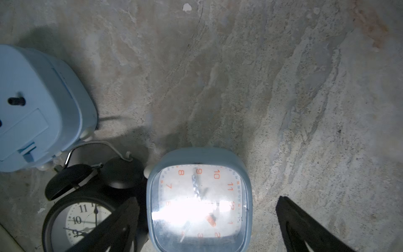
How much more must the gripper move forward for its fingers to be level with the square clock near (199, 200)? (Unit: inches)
0.8 inches.
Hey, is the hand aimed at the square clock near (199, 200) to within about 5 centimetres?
Yes.
